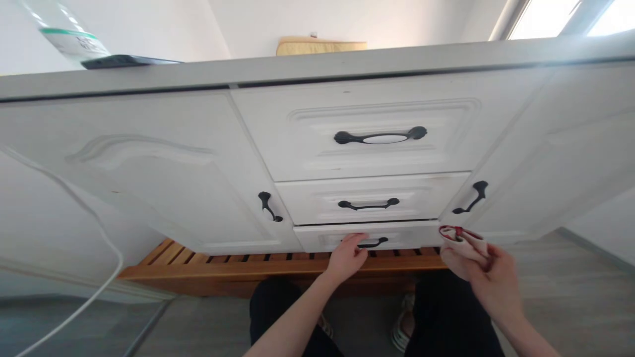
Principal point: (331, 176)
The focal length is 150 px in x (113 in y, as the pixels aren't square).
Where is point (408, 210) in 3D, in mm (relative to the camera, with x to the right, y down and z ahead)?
(197, 116, 392)

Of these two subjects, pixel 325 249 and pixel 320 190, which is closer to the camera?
pixel 320 190

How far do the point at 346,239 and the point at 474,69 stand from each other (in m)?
0.46

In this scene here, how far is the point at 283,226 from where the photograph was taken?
443 mm

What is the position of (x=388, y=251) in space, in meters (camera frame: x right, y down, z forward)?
(0.225, 0.396, 0.605)

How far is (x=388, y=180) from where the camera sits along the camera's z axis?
1.036ft

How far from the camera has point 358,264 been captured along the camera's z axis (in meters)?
0.35

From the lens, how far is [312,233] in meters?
0.45

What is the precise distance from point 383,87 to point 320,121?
0.10 metres

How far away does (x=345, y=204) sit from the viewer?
0.36 m

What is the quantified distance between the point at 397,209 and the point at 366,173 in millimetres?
175

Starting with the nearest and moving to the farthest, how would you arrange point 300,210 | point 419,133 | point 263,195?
point 419,133, point 263,195, point 300,210

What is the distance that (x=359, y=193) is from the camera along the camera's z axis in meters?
0.34

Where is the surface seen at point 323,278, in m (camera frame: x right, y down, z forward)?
(-0.016, 0.295, 0.334)

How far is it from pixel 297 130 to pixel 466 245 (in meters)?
0.40

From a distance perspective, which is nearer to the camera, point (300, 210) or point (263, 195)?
point (263, 195)

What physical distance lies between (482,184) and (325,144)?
0.35 meters

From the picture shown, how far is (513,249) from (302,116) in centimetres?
101.5

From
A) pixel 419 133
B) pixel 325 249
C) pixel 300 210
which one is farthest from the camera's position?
pixel 325 249

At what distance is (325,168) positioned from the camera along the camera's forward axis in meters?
0.28

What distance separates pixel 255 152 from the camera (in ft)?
0.86

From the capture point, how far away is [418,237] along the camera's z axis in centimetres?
47.2

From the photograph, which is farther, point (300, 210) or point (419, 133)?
point (300, 210)
